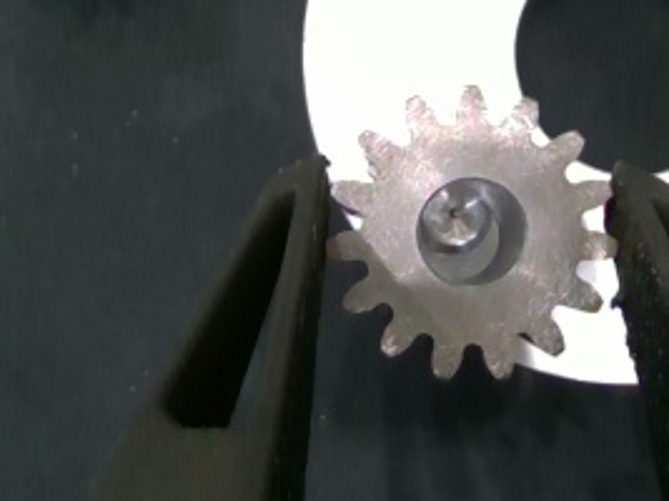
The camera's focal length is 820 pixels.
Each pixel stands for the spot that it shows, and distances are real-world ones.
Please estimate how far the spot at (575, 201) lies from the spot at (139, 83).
10.1 cm.
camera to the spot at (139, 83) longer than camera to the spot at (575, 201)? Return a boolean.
True
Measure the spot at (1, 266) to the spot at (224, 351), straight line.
10.1 cm.
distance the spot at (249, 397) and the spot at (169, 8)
8.2 cm.
